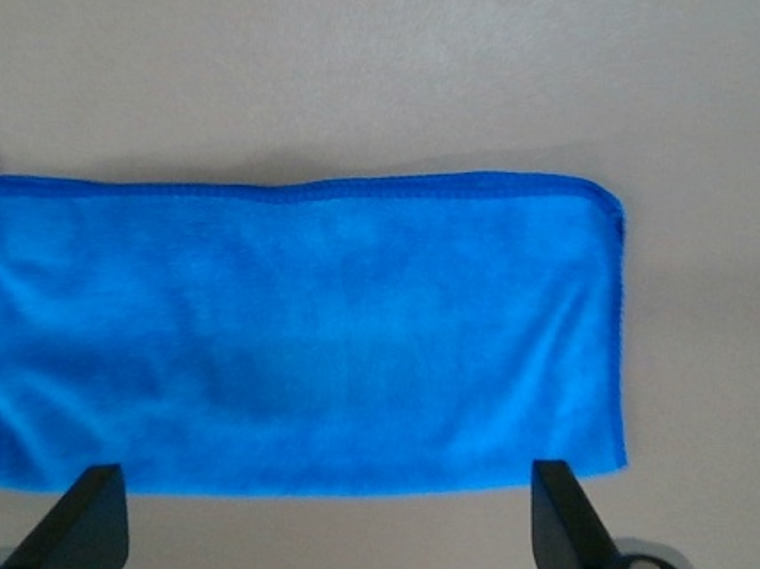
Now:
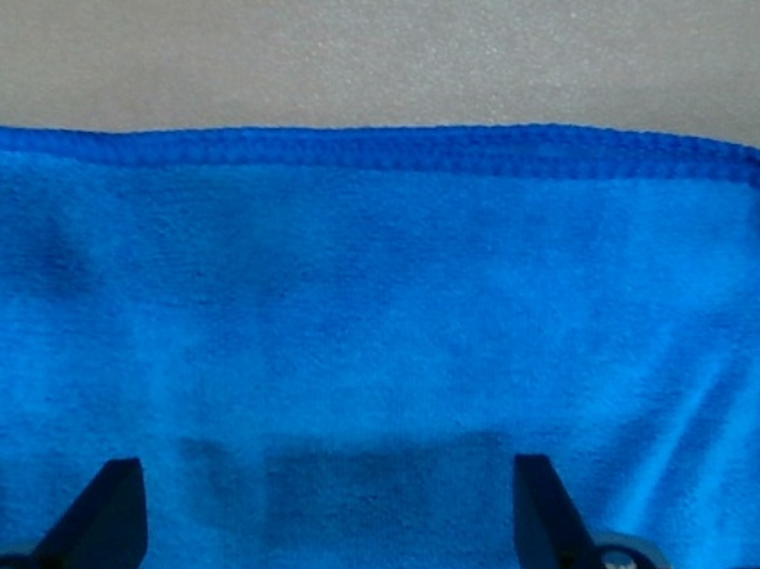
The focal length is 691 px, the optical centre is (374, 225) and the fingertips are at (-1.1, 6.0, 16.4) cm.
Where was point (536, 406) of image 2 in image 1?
[483, 313]
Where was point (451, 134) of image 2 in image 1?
[433, 179]
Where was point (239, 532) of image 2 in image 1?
[334, 384]
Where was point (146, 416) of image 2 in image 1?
[285, 327]
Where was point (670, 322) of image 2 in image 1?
[550, 267]
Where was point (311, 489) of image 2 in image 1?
[370, 360]
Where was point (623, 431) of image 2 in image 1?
[529, 324]
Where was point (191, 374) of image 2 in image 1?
[309, 304]
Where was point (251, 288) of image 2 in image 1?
[338, 260]
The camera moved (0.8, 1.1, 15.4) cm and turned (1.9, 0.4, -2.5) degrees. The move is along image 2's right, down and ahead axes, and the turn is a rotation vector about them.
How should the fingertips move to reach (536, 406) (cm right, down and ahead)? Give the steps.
Match in image 1: (483, 313)
Lens distortion: small
Corrected for the turn = (483, 313) rotated by (-1.9, -0.4, 2.5) degrees = (474, 341)
Parallax in y = 341 - 406 = -65 px
Pixels from centre = 341 - 225 = 116 px
Depth = (focal length × move down - pixels from centre × move ahead) / parallax = (691 × 1.1 - 116 × 15.4) / (-65) = (760.1 - 1786.4) / (-65) = -1026.3 / (-65) = 15.8 cm
Right of the camera = (x - centre x) × depth / focal length = (536 - 374) × 15.8 / 691 = 3.7 cm
Down from the camera = (y - centre y) × depth / focal length = (406 - 225) × 15.8 / 691 = 4.1 cm
From the fingertips = (right, down, depth) - fingertips = (3.7, 4.1, 15.8) - (-1.1, 6.0, 16.4) = (4.8, -1.9, -0.6) cm
Would the fingertips close on that exact spot? no
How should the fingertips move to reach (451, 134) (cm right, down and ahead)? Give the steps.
Match in image 1: (433, 179)
Lens distortion: small
Corrected for the turn = (433, 179) rotated by (-1.9, -0.4, 2.5) degrees = (430, 204)
Parallax in y = 204 - 134 = 70 px
Pixels from centre = 204 - 225 = -21 px
Depth = (focal length × move down - pixels from centre × move ahead) / parallax = (691 × 1.1 - (-21) × 15.4) / 70 = (760.1 - (-323.4)) / 70 = 1083.5 / 70 = 15.5 cm
Right of the camera = (x - centre x) × depth / focal length = (451 - 374) × 15.5 / 691 = 1.7 cm
Down from the camera = (y - centre y) × depth / focal length = (134 - 225) × 15.5 / 691 = -2.0 cm
From the fingertips = (right, down, depth) - fingertips = (1.7, -2.0, 15.5) - (-1.1, 6.0, 16.4) = (2.8, -8.0, -0.9) cm
Would the fingertips close on that exact spot? no
